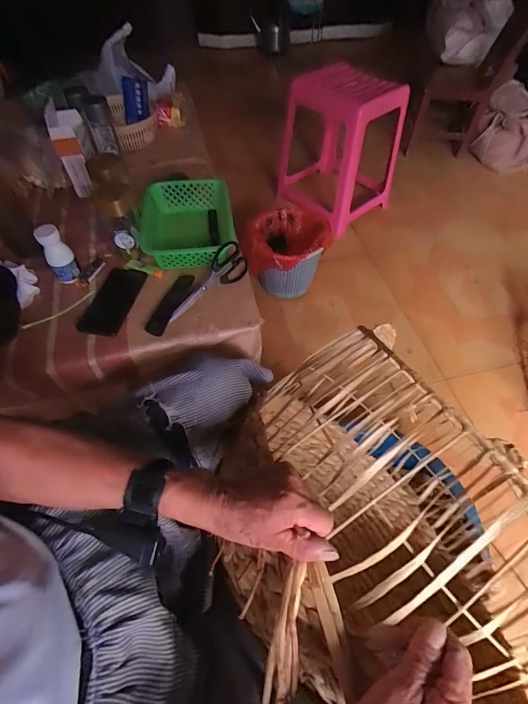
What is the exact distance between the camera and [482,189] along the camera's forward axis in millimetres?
1761

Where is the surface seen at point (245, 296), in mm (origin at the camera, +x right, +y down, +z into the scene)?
(-35, -107, 701)

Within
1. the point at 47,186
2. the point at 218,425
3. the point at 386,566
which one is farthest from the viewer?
the point at 47,186

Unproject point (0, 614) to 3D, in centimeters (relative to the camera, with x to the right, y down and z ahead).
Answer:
(-20.0, 20.0, 27.5)

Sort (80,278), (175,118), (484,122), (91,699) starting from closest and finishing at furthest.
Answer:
(91,699) → (80,278) → (175,118) → (484,122)

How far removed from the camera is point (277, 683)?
0.313 m

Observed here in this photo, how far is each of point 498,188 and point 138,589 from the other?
6.902ft

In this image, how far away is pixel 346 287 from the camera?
4.070 ft

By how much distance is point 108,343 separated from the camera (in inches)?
24.87

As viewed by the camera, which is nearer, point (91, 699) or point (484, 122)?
point (91, 699)

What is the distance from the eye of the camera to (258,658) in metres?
0.393

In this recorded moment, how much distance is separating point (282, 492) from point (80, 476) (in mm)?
199

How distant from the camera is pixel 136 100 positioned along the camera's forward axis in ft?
3.350

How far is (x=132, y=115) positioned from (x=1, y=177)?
423 millimetres

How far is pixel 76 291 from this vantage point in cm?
70.7

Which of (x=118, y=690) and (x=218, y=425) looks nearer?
(x=118, y=690)

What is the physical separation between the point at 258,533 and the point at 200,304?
1.429 ft

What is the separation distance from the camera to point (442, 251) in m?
1.370

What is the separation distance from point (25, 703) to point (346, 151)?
4.859 ft

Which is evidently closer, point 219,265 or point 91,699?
point 91,699

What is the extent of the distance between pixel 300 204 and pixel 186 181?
2.939 ft

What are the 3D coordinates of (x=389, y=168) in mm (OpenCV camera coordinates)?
(520, -763, 1505)

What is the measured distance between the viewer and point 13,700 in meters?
0.249
